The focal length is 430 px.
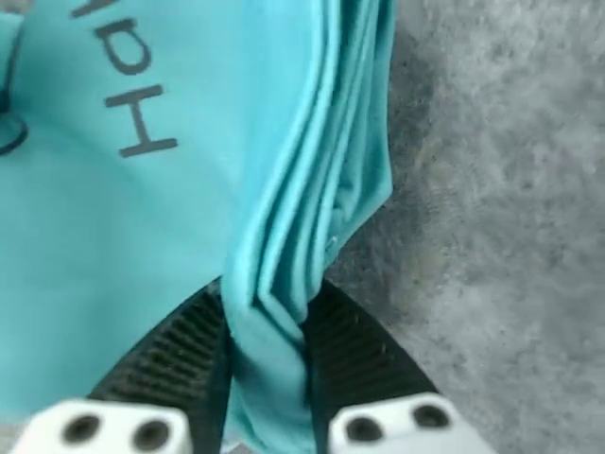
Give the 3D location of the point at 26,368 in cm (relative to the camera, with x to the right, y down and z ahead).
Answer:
(-9.3, 5.1, 14.8)

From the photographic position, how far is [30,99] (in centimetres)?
13.6

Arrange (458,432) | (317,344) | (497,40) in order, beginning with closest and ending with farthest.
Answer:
(458,432) < (317,344) < (497,40)

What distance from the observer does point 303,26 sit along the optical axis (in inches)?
3.70

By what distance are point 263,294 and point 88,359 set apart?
3.42 inches

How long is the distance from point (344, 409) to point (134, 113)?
0.106m

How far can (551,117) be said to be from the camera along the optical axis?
0.424 feet

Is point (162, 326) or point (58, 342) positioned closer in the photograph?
point (162, 326)

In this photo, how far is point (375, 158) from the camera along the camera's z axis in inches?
4.55

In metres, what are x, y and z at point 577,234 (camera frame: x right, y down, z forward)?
(0.089, 0.004, 0.137)

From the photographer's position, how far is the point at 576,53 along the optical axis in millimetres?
124

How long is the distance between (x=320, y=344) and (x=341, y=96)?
57 mm

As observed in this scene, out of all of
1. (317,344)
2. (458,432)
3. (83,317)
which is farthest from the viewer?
(83,317)

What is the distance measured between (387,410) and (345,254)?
7.3 cm

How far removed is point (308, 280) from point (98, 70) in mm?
91

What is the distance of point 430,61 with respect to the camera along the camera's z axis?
0.129 metres

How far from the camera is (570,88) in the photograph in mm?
127

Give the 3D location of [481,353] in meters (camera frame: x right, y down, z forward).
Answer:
(0.065, 0.047, 0.152)

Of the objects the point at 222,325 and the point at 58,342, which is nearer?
the point at 222,325

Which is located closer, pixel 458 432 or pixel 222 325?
pixel 458 432

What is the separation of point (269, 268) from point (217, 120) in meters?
0.053

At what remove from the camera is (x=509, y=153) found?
0.437ft

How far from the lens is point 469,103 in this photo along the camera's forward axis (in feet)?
0.429
